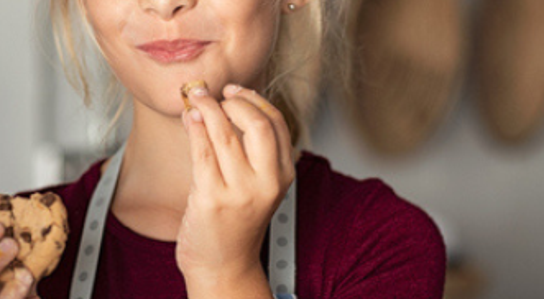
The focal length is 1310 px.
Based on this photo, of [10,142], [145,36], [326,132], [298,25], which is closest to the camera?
[145,36]

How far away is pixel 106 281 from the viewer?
0.73 m

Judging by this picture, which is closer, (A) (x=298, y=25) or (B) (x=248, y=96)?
(B) (x=248, y=96)

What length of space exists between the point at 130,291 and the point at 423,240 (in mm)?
166

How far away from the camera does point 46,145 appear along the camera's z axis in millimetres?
2212

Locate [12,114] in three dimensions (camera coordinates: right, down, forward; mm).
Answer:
(-430, -58, 2154)

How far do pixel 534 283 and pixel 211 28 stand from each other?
3061 millimetres

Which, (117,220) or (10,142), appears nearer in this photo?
(117,220)

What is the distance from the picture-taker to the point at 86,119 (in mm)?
2209

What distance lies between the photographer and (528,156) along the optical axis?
3.56 metres

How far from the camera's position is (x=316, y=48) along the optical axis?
77 cm

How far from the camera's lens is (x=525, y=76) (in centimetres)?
352

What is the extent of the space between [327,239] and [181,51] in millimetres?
157

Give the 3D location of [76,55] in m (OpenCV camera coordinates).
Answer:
(-0.11, -0.05, 0.74)

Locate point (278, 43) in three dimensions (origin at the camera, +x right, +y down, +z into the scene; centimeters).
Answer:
(0, -6, 77)

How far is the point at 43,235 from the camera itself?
64 cm

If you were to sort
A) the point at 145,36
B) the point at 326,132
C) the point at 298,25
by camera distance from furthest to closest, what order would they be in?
the point at 326,132
the point at 298,25
the point at 145,36

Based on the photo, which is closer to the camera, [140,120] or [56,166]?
[140,120]

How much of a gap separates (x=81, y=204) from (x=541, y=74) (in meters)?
2.94

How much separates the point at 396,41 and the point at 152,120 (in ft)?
7.65

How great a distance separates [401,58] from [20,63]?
114cm

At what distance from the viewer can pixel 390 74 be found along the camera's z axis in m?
2.98

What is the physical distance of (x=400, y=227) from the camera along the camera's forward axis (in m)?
0.74
